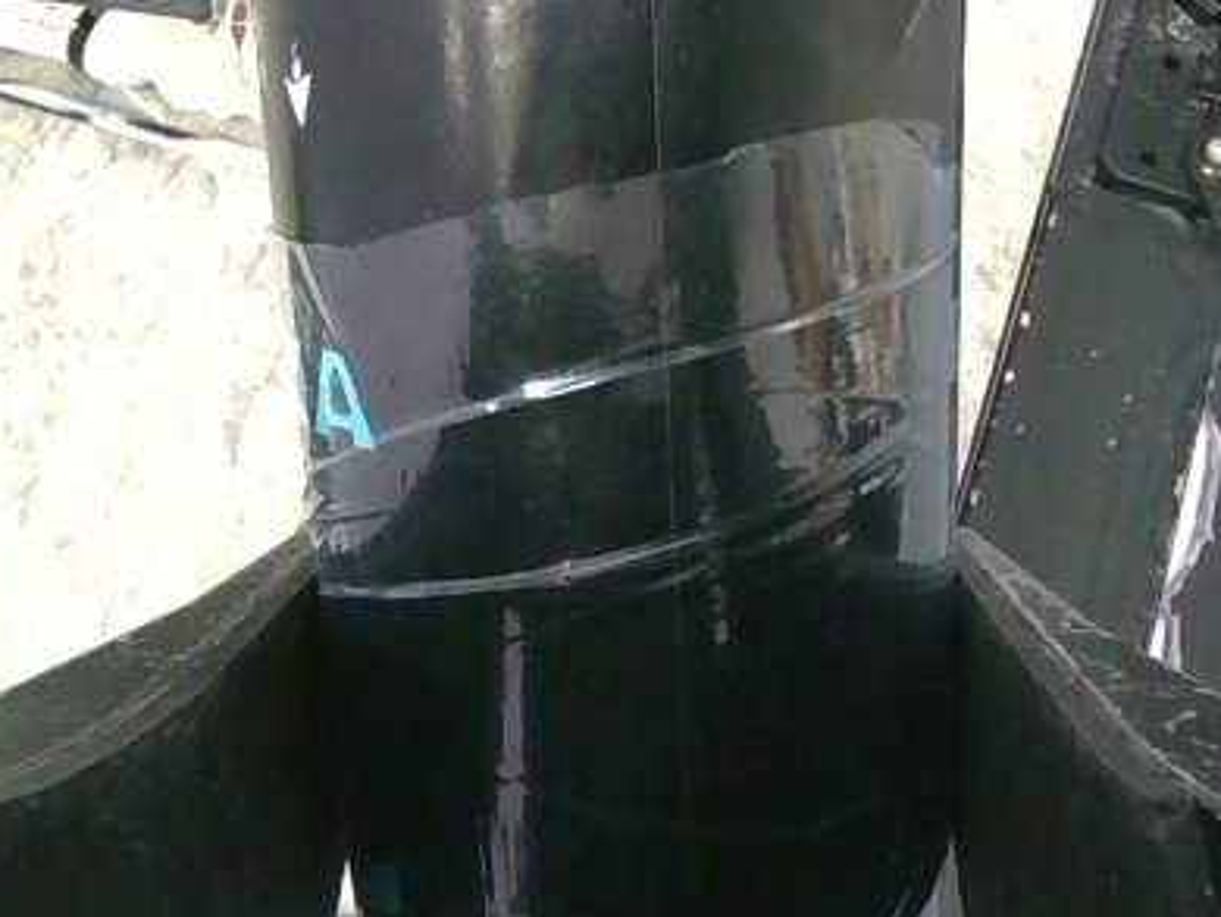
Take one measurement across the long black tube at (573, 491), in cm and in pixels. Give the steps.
Real size ≈ 5.7 cm
Endpoints: (314, 491), (950, 491)
Apparent size = 950 - 314 = 636 px
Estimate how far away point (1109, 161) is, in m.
0.403
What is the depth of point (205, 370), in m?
0.382
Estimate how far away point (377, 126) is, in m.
0.092
